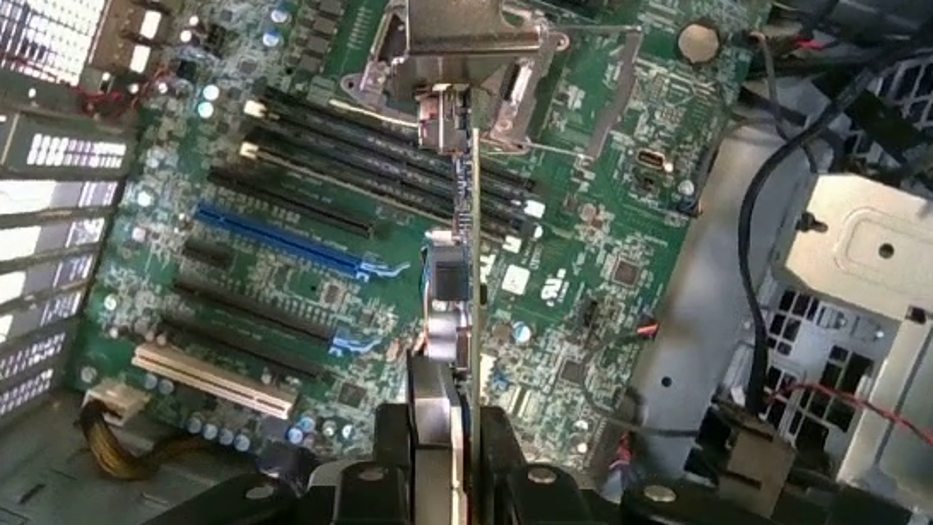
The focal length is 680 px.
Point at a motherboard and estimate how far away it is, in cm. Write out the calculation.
Pixel: (257, 300)
Edges: (143, 92), (671, 271)
Size in the image = √((671 − 143)² + (271 − 92)²) = 558 px
True size ≈ 28.7 cm
Distance = focal length × true size ÷ size in the image = 680 × 28.7 ÷ 558 = 35.0 cm
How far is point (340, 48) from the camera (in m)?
0.34
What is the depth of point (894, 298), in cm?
25.9
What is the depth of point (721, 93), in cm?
33.8
